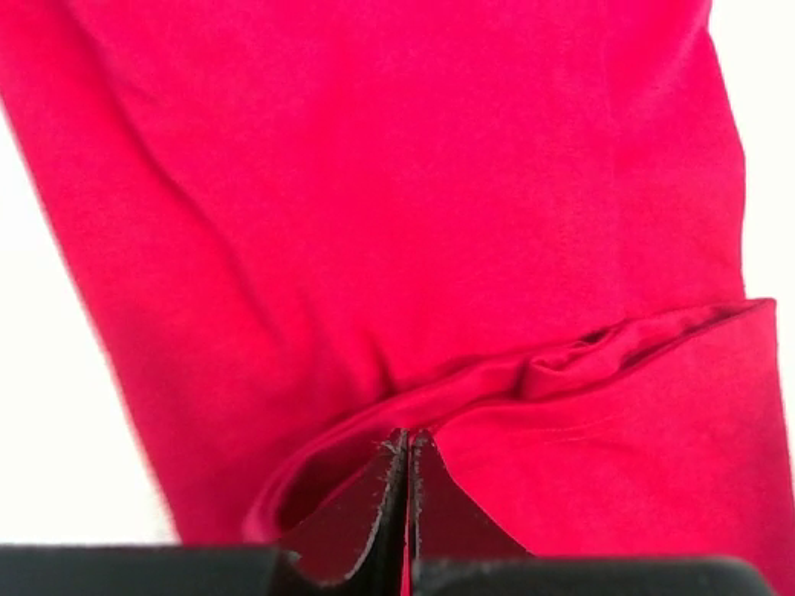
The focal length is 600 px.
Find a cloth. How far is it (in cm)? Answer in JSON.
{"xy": [344, 222], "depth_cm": 17.1}
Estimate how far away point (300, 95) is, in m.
0.163
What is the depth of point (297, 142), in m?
0.164
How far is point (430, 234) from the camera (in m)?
0.178
